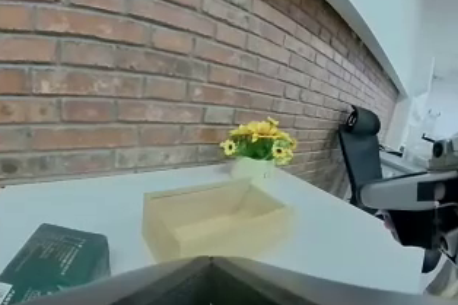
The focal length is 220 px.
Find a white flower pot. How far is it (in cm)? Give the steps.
Pixel: (245, 167)
Edges: (232, 167), (273, 170)
Span in pixels = sqrt((273 - 232)^2 + (170 - 167)^2) = 41 px
Physical span: about 11.2 cm
Distance from the camera = focal length * physical span / span in pixels = 220 * 11.2 / 41 = 60.1 cm
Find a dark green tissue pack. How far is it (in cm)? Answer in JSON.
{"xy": [57, 260], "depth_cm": 16.1}
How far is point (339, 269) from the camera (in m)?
0.322
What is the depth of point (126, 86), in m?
0.464
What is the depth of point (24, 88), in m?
0.339
